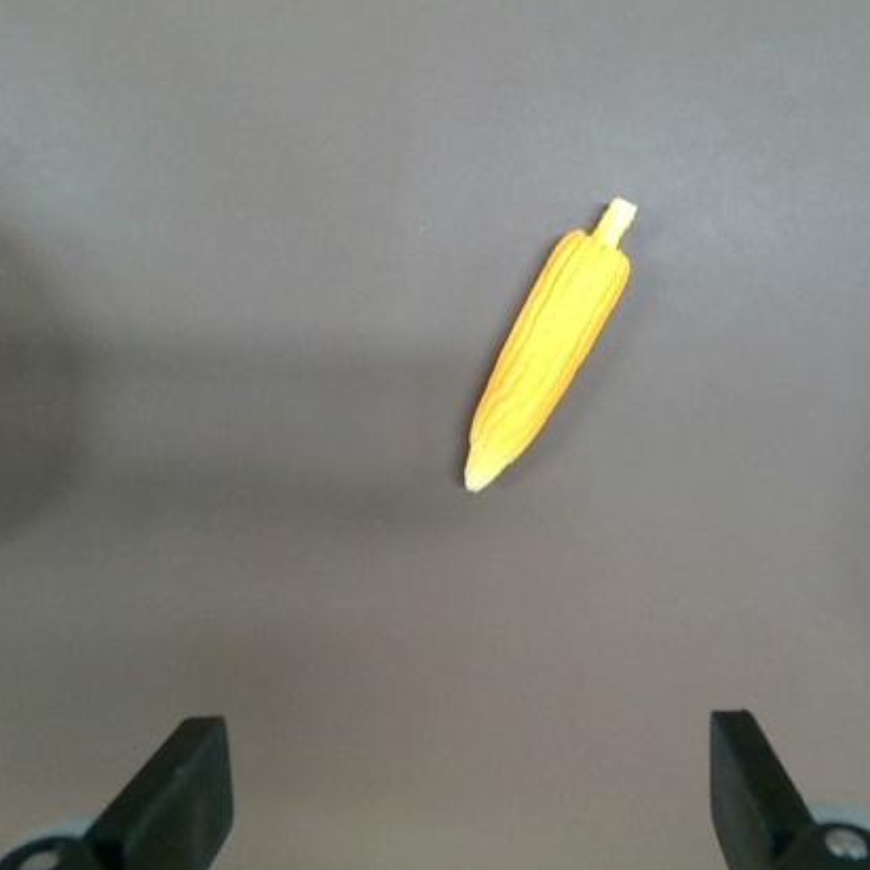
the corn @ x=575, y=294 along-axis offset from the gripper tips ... 0.35 metres
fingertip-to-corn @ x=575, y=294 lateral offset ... right by 0.04 metres
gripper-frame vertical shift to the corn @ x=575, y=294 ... up by 0.10 metres
